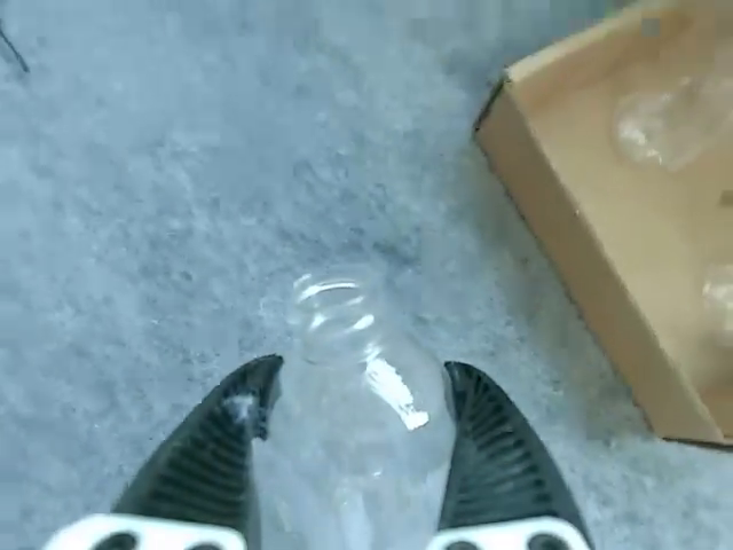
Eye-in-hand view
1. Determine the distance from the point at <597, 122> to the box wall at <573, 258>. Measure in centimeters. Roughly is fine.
About 8cm
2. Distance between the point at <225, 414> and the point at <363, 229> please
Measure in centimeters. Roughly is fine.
About 13cm
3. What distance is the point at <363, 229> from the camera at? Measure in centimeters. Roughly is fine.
About 21cm
